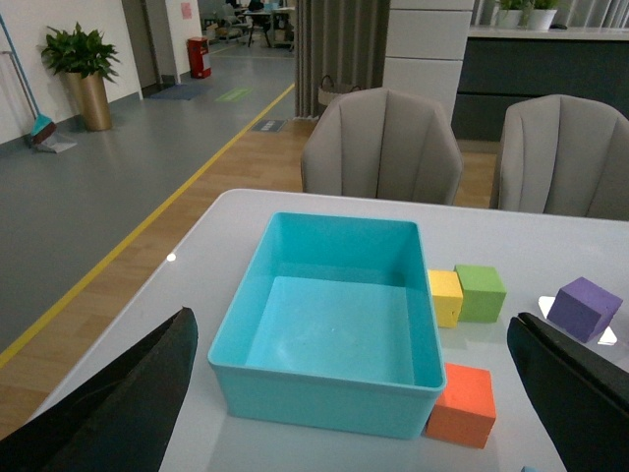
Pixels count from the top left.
[request] in gripper-cam coordinates, is the turquoise bin at pixel (324, 412) an up move or a down move?
[reply] down
[request] What is the projected distance from the fingertips to the turquoise bin at pixel (324, 412) along the approach direction in cm? Leave out the unit.
[reply] 18.9
